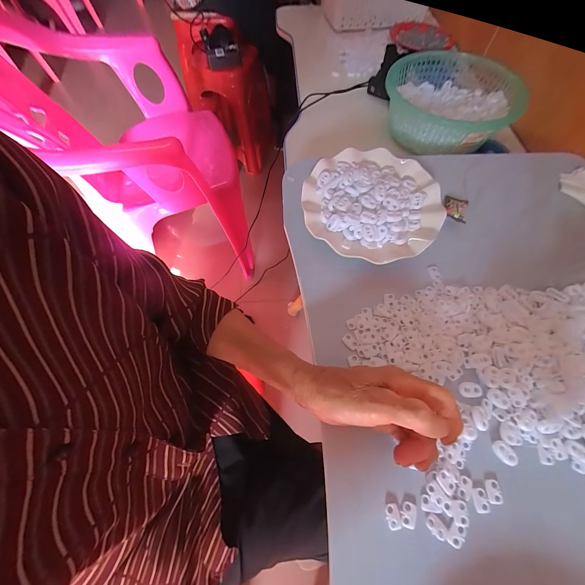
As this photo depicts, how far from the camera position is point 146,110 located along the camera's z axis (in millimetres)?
977

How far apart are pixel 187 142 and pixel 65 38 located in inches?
15.17

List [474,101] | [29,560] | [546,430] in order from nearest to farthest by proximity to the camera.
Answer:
[29,560]
[546,430]
[474,101]

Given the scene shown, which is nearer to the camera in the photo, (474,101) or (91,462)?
(91,462)

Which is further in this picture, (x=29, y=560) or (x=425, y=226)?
(x=425, y=226)

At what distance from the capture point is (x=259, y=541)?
0.329 metres

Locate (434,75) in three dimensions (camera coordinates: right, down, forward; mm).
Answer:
(278, -424, 513)

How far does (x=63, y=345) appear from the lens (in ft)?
0.597

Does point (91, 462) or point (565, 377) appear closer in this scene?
point (91, 462)

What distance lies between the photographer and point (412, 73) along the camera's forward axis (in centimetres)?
50.0

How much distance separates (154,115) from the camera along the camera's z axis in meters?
0.971

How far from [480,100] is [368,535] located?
654mm

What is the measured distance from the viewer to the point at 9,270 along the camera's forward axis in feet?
0.516

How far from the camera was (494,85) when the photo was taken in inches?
18.89

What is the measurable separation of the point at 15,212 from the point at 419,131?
54.1cm

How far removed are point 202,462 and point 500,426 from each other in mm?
355

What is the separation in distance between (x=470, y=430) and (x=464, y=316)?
115mm

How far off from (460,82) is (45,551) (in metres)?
0.840

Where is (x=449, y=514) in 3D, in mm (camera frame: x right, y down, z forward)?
(138, 194, 230)

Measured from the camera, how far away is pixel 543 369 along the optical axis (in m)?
0.269

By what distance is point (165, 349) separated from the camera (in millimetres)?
289

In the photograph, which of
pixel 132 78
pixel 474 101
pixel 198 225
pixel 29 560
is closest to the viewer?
pixel 29 560

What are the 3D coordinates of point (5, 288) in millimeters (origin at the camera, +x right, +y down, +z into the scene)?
(-170, -3, 156)
